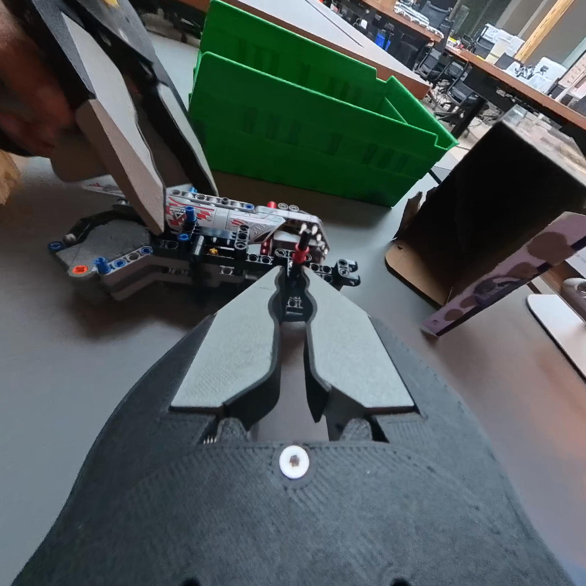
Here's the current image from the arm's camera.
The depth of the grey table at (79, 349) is 14.4 centimeters.
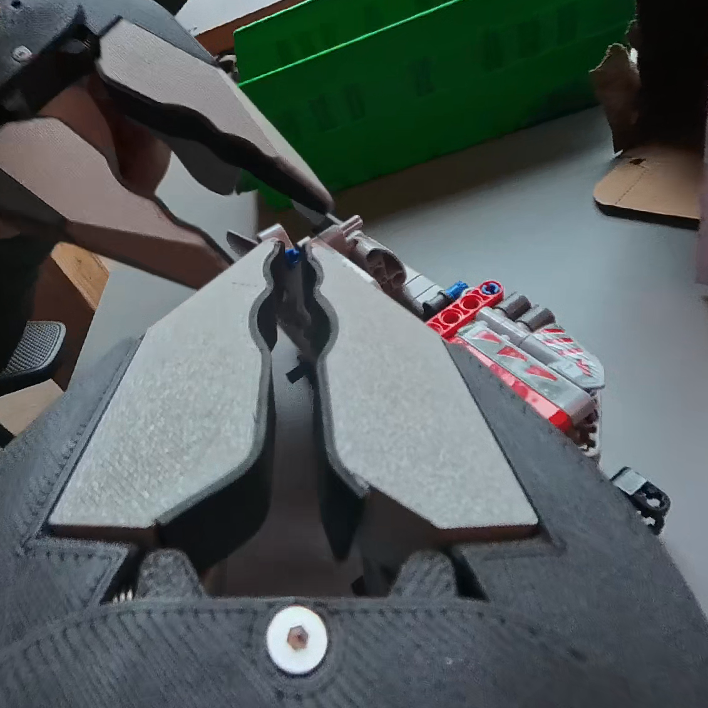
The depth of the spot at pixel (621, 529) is 7.2 centimeters.
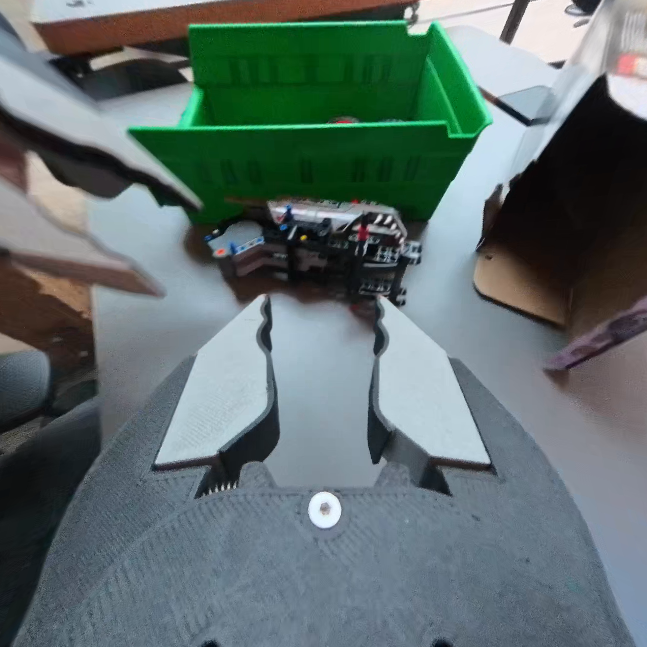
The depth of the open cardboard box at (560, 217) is 29.3 centimeters.
